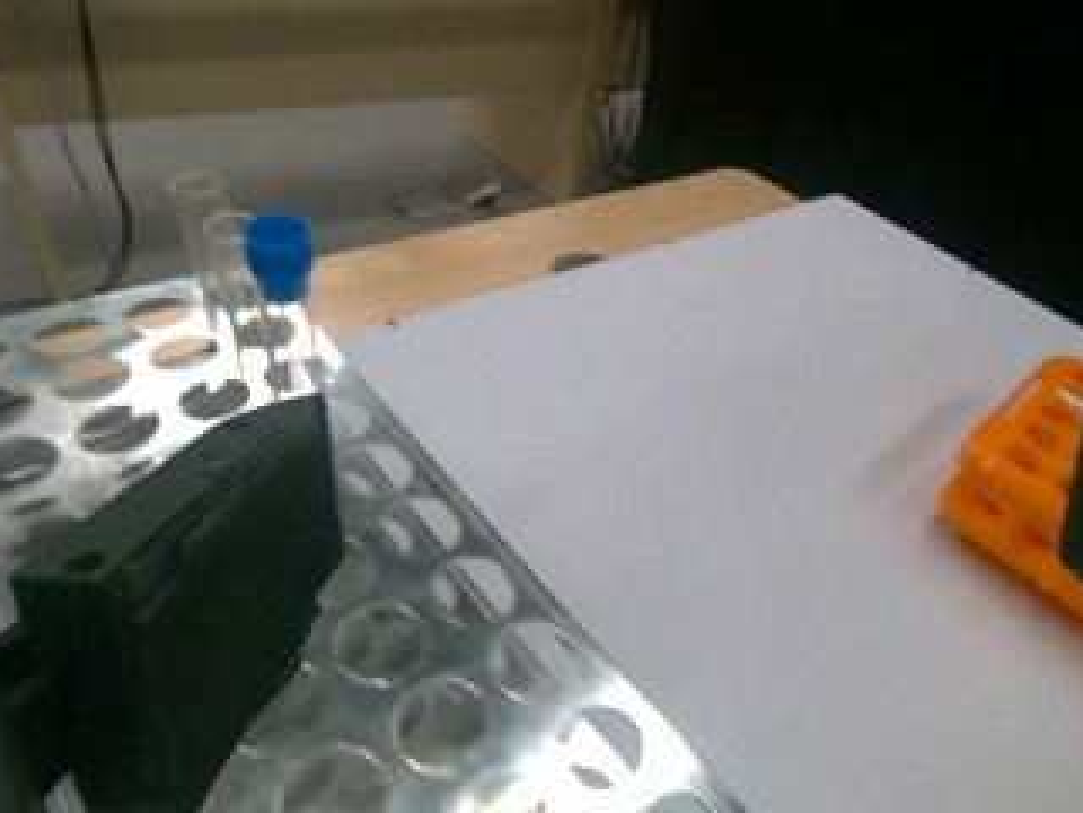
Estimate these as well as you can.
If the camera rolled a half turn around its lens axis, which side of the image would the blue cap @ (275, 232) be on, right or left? right
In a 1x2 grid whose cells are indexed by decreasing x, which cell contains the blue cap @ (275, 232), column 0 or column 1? column 1
